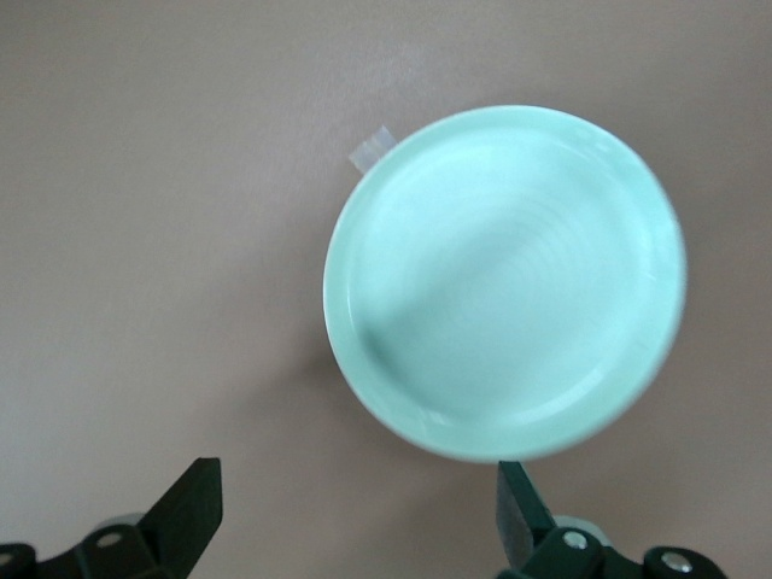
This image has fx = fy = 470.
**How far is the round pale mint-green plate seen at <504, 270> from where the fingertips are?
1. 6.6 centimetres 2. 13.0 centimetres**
2

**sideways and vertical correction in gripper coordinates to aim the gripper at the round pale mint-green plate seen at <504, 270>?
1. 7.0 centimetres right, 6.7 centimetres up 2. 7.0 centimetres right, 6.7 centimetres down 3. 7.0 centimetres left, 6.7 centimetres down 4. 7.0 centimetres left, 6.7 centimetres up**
1

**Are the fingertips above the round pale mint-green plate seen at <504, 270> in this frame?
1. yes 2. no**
2

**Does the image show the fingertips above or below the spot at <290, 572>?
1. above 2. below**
1

